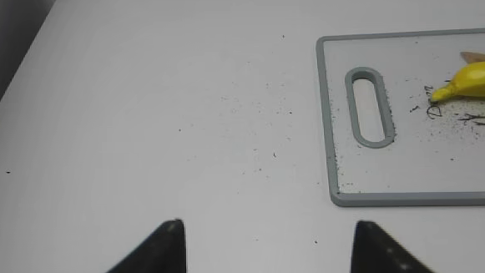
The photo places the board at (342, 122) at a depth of 41.7 cm.
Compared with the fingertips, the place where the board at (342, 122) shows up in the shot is higher.
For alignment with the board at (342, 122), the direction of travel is right.
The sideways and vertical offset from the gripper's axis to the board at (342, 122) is 7.9 cm to the right and 5.3 cm down.
